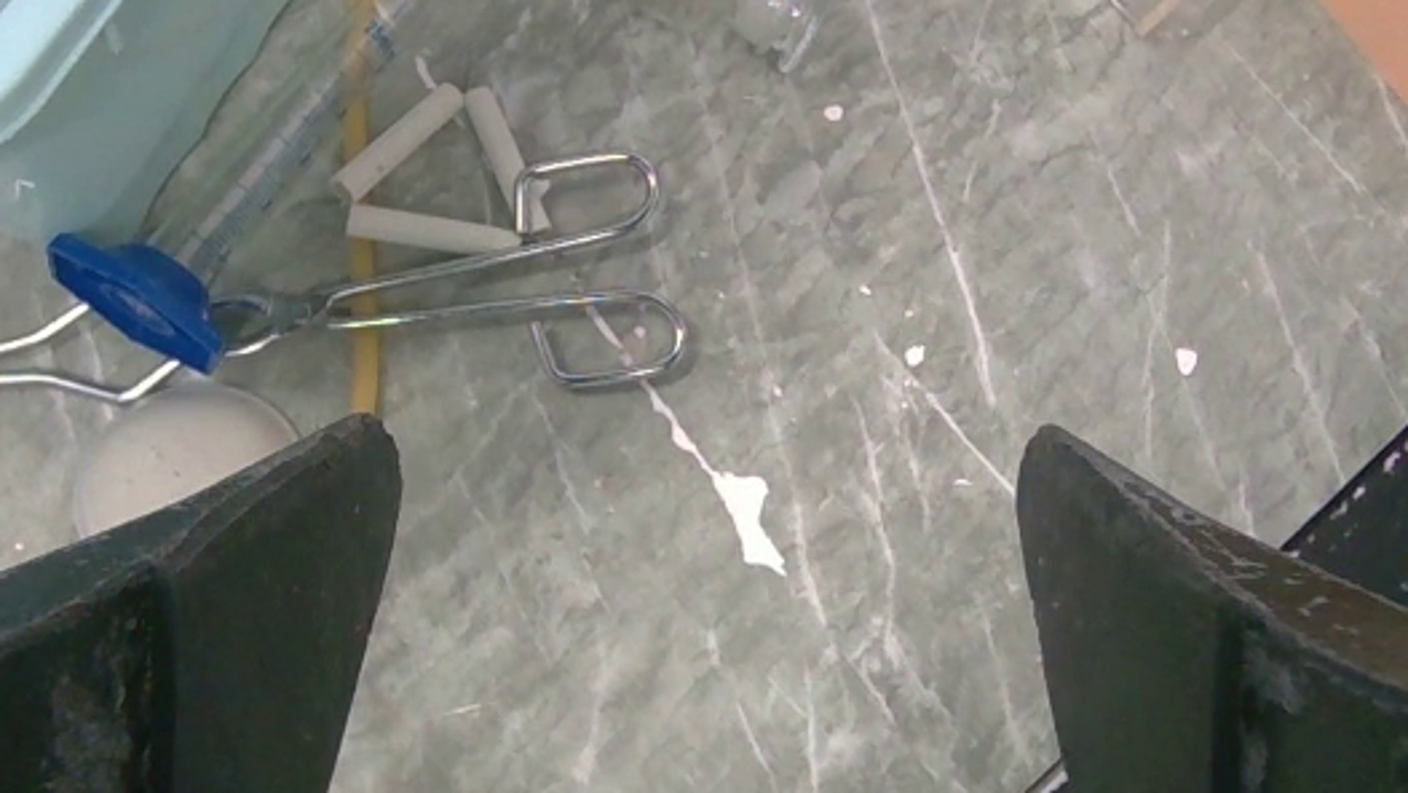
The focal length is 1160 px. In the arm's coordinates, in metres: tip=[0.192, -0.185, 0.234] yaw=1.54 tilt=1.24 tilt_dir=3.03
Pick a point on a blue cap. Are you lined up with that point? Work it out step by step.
Blue cap: at (135, 285)
Spot straight below the gripper: (570, 597)
Error right in the image ≈ -0.123 m
Error up in the image ≈ 0.072 m
Image right, in the arm's axes = (cos(yaw), sin(yaw)) = (cos(1.54), sin(1.54)) = (0.031, 1.000)
Image up, in the arm's axes = (-sin(yaw), cos(yaw)) = (-1.000, 0.031)
Move = error right × image right + error up × image up = -0.123 × (0.031, 1.000) + 0.072 × (-1.000, 0.031) = (-0.076, -0.121) m
Goal = tip + move = (0.192, -0.185) + (-0.076, -0.121) = (0.116, -0.306) m
Length of the move = √((-0.076)² + (-0.121)²) = 0.143 m
Lined up (within 0.02 m)? 0.143 ≥ 0.02, so no
